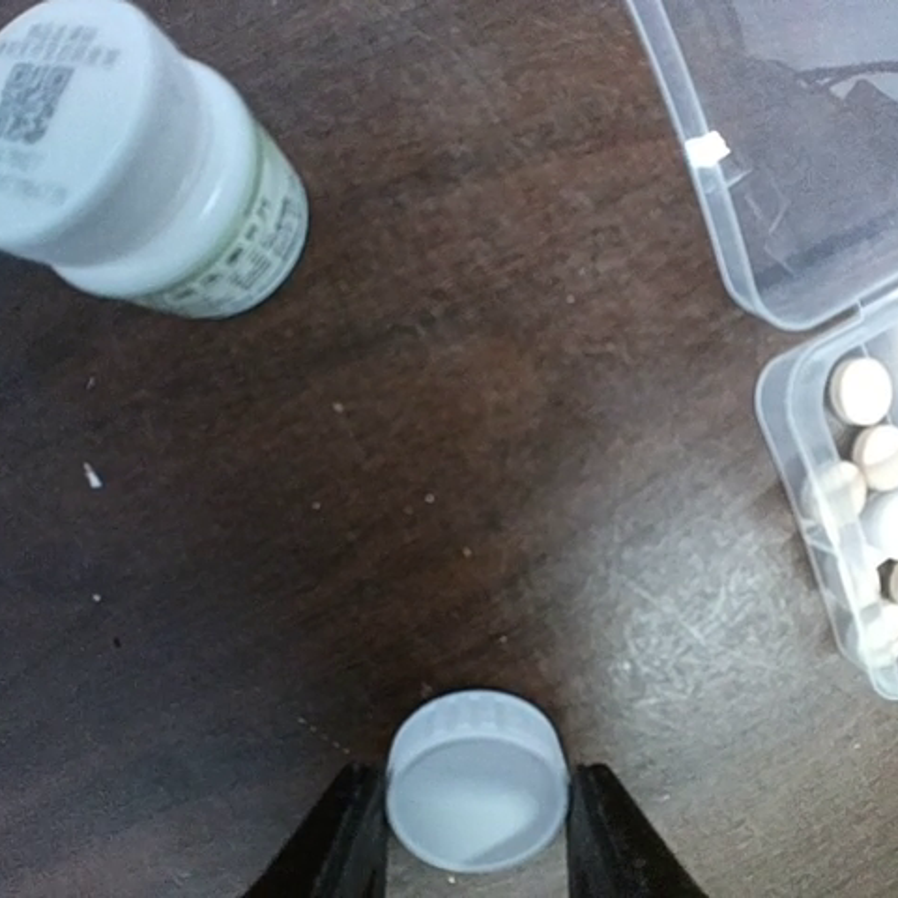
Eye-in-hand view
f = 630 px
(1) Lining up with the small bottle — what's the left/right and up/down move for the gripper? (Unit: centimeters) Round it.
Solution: Roughly 3 cm left and 9 cm up.
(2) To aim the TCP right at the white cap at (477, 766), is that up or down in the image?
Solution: The gripper should go up.
